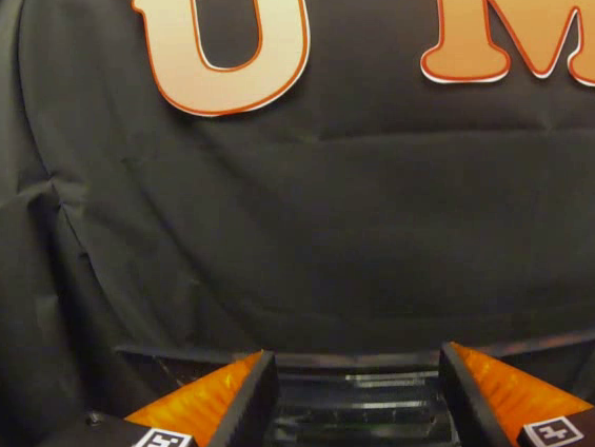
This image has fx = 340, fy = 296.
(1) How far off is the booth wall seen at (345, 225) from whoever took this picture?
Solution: Around 508 millimeters.
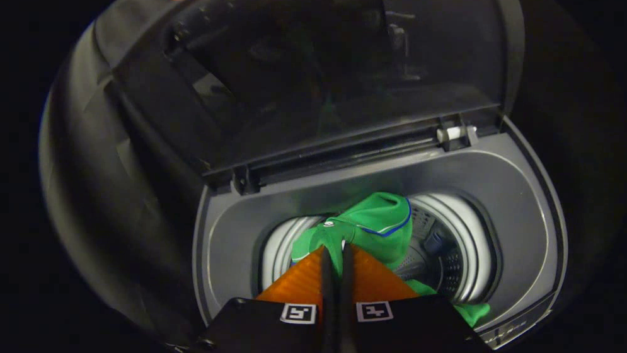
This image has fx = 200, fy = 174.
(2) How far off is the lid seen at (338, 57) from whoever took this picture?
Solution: Around 156 millimeters.
